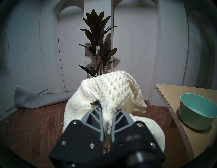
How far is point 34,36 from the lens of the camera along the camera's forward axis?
148.1 cm

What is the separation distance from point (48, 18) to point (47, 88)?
1.709 meters

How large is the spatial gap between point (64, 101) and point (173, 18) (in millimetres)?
2467

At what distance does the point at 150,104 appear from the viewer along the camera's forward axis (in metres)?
1.532

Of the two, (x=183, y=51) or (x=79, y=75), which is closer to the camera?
(x=183, y=51)

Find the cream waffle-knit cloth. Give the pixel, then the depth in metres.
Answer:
[112,91], 0.112 metres

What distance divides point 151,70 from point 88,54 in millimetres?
1214

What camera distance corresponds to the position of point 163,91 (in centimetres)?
32.6

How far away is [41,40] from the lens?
1.636 m

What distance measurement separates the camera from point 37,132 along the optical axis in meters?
0.889

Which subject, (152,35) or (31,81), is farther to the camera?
(31,81)

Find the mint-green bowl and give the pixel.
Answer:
[197,111]

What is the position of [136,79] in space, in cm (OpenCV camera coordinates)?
(59.2, -8.3, 164.0)

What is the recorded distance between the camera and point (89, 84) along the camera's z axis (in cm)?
13.4

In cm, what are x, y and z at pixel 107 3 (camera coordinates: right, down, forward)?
(0.3, -135.4, 115.5)

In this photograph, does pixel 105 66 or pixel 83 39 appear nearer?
pixel 105 66

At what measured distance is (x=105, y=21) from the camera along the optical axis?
1.078 meters

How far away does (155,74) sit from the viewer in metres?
1.371

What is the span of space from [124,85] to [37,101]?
1.992 meters
